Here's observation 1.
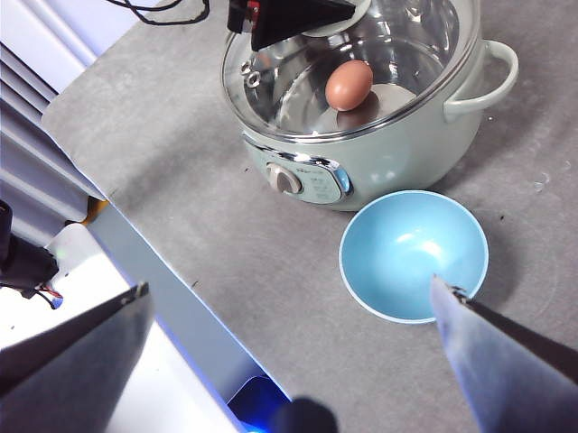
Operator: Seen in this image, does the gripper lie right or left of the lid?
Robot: Left
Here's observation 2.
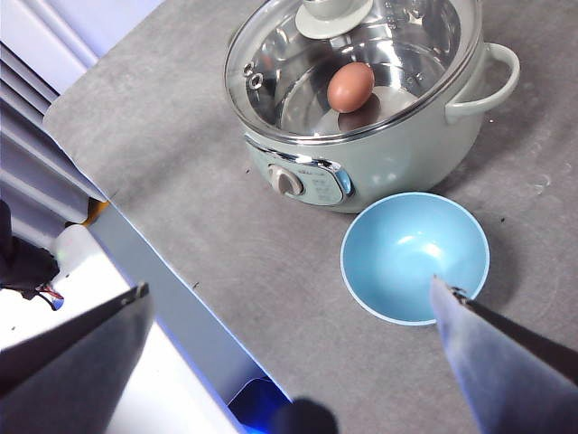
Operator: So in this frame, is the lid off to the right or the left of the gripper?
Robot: Right
